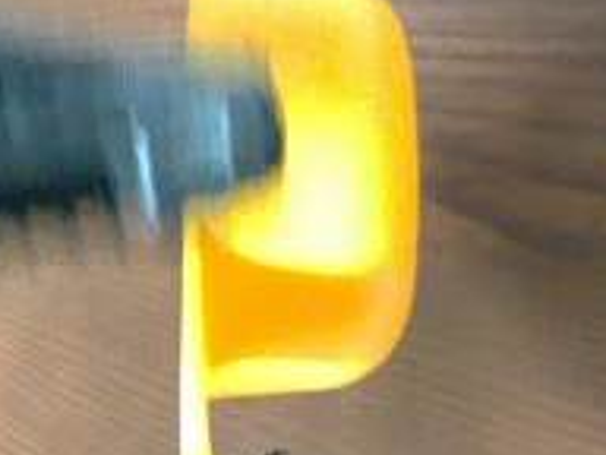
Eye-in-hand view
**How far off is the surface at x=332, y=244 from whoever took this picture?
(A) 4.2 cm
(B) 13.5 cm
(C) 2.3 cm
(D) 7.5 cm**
(B) 13.5 cm

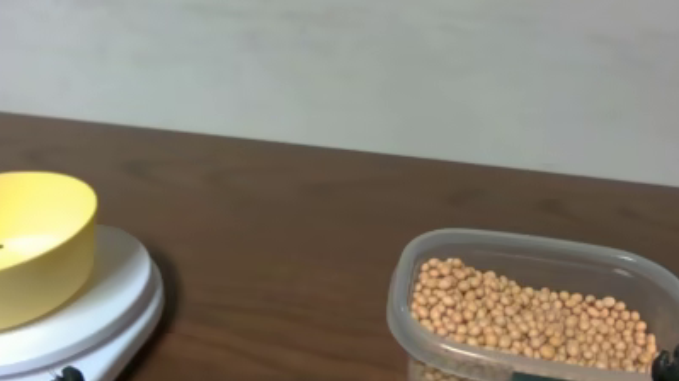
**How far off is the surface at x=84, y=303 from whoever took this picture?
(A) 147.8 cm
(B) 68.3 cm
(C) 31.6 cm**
(C) 31.6 cm

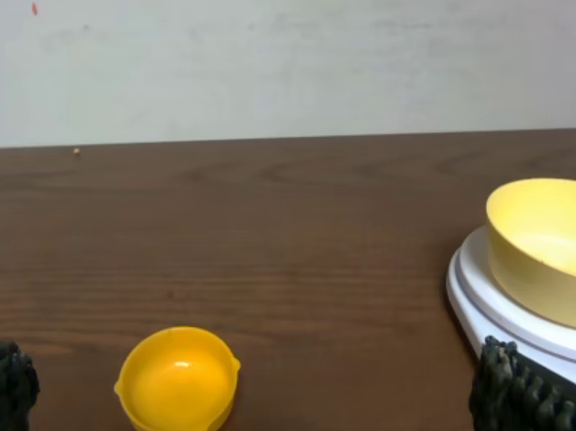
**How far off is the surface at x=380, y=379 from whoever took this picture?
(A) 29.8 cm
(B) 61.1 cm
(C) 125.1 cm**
(A) 29.8 cm

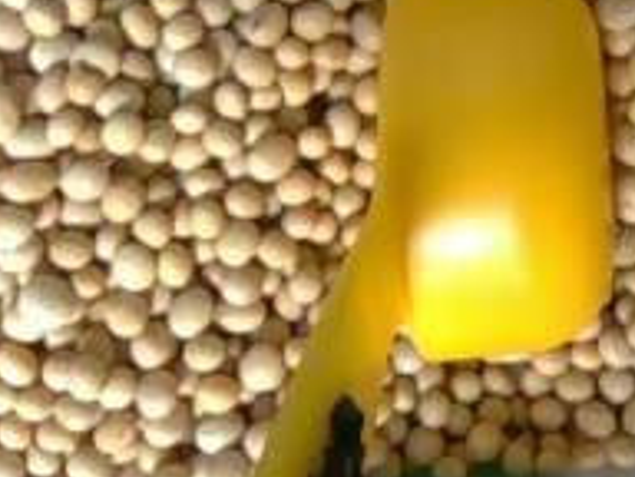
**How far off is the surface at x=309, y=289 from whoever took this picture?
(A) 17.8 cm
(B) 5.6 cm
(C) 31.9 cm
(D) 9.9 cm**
(A) 17.8 cm

